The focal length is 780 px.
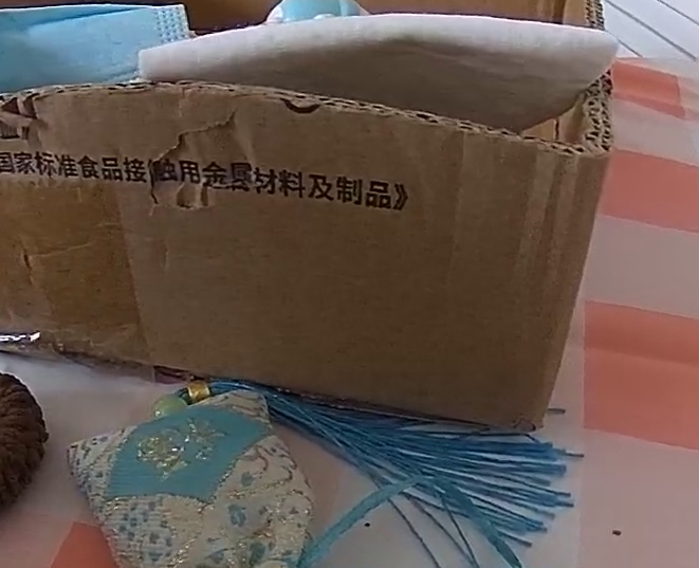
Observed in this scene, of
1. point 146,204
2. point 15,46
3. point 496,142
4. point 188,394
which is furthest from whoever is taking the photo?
point 15,46

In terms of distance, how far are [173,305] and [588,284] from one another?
12.9 centimetres

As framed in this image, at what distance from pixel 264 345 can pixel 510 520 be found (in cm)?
6.9

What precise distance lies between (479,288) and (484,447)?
46 millimetres

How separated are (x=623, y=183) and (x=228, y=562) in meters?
0.224

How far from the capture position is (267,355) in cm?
18.2

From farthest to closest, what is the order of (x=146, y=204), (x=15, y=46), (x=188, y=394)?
(x=15, y=46), (x=188, y=394), (x=146, y=204)

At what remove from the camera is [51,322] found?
0.193 meters

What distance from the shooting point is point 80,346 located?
0.196 m

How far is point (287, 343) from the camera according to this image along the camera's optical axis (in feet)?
0.588

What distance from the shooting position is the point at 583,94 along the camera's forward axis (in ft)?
0.550

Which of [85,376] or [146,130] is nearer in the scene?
[146,130]

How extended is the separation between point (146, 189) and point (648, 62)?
36.6cm

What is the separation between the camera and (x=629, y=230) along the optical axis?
26.8 cm

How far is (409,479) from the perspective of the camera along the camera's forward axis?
17.6 centimetres

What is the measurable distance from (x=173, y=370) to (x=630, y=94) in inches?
10.98

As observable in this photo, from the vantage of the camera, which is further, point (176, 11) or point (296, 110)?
point (176, 11)

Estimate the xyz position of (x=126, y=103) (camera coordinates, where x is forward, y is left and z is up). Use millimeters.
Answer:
(150, 44, 37)

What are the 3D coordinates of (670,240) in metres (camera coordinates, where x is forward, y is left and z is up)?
(0.264, -0.113, 0.019)

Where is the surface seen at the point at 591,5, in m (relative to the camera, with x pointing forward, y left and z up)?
(0.238, -0.077, 0.093)

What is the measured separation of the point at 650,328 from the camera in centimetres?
22.3

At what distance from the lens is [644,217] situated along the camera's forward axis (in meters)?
0.275

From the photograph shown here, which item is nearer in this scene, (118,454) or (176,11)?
(118,454)
